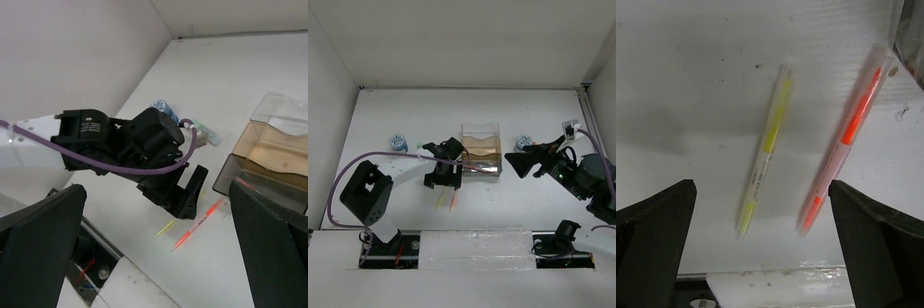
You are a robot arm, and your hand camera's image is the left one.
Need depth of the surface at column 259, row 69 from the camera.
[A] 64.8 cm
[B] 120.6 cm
A
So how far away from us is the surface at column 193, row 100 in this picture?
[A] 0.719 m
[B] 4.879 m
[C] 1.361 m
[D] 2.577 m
A
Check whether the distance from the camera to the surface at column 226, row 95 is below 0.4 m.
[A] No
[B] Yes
A
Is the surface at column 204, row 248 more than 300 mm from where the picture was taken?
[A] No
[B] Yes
B
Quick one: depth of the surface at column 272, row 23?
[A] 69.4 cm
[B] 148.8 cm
A
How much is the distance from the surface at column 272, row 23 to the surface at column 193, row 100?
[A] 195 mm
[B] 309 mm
B
